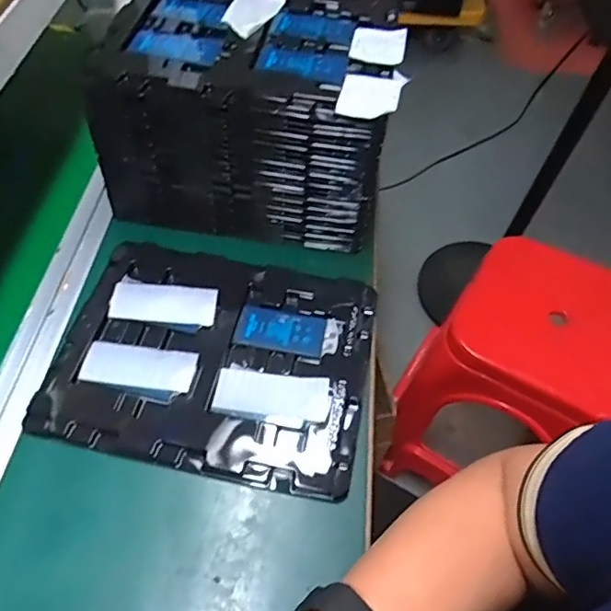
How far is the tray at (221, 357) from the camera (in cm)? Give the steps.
Endpoints: (33, 397), (355, 454)
Actual span ≈ 30.5 cm
Span in pixels = √((355 − 33)² + (454 − 397)²) = 327 px
Focal length ≈ 550 px
Distance = focal length × actual span / span in pixels = 550 × 30.5 / 327 = 51.3 cm
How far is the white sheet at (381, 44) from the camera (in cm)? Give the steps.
Endpoints: (350, 46), (406, 46)
Actual span ≈ 5.5 cm
Span in pixels = 406 − 350 = 56 px
Distance = focal length × actual span / span in pixels = 550 × 5.5 / 56 = 54.0 cm
